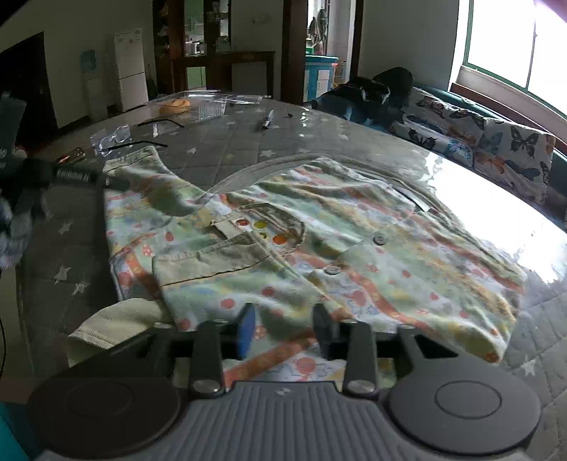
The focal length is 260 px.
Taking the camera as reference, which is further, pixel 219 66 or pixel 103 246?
pixel 219 66

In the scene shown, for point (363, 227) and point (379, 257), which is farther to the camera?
point (363, 227)

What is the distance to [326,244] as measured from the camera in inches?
9.56

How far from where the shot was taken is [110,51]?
2.594 meters

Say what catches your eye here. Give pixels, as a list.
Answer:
- clear plastic container (209, 103)

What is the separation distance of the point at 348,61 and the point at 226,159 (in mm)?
4171

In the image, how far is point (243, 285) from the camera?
189 millimetres

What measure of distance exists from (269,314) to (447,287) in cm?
16.6

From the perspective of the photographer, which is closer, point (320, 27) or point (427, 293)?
point (427, 293)

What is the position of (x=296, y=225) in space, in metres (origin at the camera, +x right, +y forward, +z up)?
(0.013, 0.258, 0.020)

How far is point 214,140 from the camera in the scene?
43.3 cm

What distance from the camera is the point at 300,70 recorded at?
234.1 cm

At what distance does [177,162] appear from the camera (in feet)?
1.215

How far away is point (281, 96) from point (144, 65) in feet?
9.429

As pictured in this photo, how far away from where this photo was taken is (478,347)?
0.153 meters

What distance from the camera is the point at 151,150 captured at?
38.7 centimetres

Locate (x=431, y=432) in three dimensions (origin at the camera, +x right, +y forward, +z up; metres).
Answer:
(0.029, 0.036, -0.037)

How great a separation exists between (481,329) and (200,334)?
0.210m
